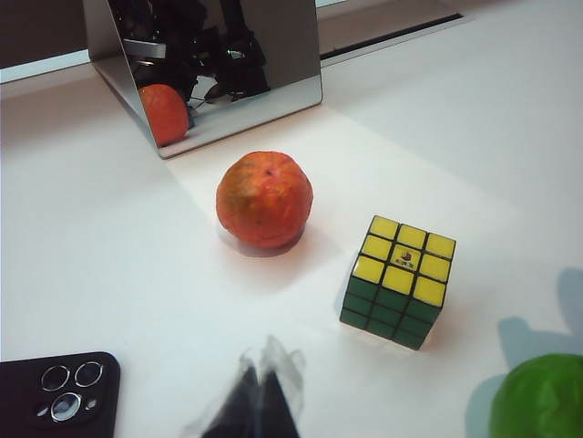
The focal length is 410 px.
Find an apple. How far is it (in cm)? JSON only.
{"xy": [540, 401], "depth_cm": 22.8}
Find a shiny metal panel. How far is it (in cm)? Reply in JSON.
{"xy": [273, 55], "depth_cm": 41.8}
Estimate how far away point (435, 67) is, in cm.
54.8
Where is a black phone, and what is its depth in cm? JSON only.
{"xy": [55, 391], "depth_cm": 24.6}
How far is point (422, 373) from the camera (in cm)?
27.5
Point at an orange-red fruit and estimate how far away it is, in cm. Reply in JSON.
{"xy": [264, 200], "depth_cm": 28.9}
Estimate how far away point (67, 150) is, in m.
0.40
